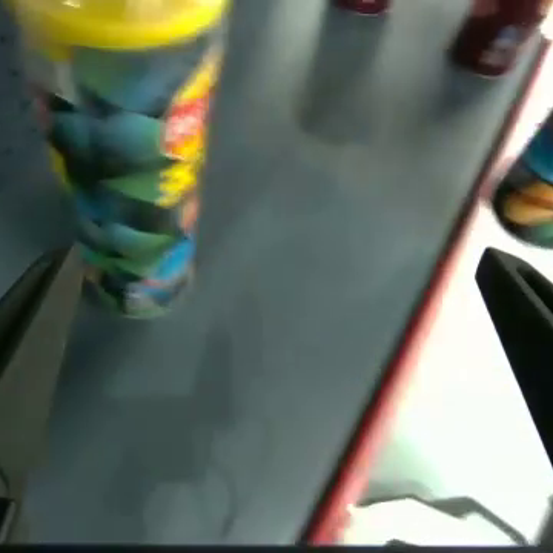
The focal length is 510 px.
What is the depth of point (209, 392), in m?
0.30
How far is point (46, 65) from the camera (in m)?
0.16
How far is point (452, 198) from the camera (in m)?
0.39
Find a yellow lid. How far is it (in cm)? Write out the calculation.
Location: (97, 23)
Opposite edges: (26, 25), (214, 25)
Size in the image = 214 - 26 = 188 px
Real size ≈ 5.6 cm
Distance = focal length * real size / size in the image = 510 * 5.6 / 188 = 15.2 cm
